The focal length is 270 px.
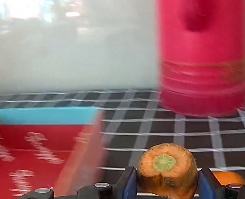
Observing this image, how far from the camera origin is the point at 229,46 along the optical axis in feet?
1.108

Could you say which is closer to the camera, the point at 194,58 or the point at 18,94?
the point at 194,58

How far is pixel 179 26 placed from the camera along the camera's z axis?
1.113ft

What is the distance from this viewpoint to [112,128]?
14.30 inches

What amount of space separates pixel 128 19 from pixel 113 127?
0.224 meters

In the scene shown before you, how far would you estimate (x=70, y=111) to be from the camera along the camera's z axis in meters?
0.297

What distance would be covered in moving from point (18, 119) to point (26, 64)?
0.282 m

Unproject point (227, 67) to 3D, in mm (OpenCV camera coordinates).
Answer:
(142, -45, 347)

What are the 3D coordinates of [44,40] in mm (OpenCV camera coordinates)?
(-164, -123, 538)

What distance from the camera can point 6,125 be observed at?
319 mm

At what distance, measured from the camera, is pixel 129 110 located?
0.416m

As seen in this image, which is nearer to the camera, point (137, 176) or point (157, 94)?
point (137, 176)

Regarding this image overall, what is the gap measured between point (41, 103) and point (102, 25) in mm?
185

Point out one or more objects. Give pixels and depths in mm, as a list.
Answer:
- carrot [167,175]: 125 mm
- tall red thermos [201,4]: 310 mm

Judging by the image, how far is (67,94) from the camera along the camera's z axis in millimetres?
514

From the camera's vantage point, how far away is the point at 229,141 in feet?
0.970

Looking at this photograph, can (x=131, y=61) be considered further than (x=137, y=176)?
Yes

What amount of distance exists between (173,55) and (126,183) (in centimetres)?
27.8
